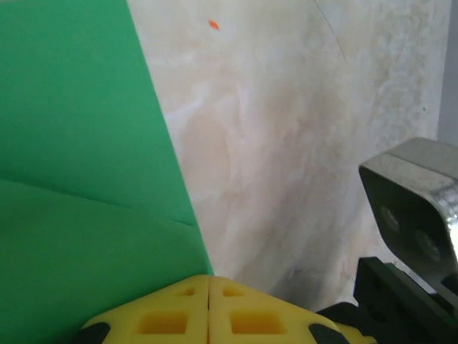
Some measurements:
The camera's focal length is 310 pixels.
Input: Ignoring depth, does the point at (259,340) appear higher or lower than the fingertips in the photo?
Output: Lower.
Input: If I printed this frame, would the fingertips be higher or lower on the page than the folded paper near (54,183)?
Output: Lower.
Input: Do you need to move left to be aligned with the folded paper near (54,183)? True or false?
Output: True.
